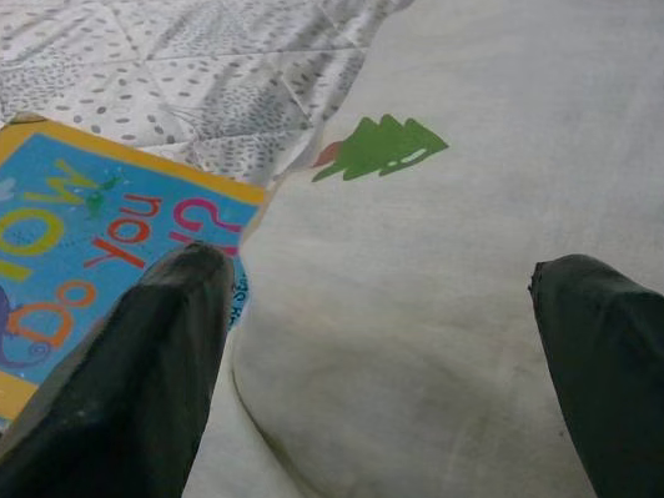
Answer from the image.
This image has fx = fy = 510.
please estimate depth for pixel (130, 125)
A. 4in
B. 8in
C. 14in

C

please estimate depth for pixel (200, 8)
A. 19in
B. 2in
C. 9in
D. 4in

A

please estimate depth for pixel (476, 176)
A. 14in
B. 6in
C. 1in
D. 3in

B

please estimate depth for pixel (542, 235)
A. 5in
B. 11in
C. 1in
D. 3in

A

please estimate depth for pixel (106, 172)
A. 12in
B. 7in

A

please estimate depth for pixel (494, 206)
A. 6in
B. 11in

A

Where along the depth axis is pixel (92, 191), counting from the camera?
A. 3in
B. 5in
C. 12in

C

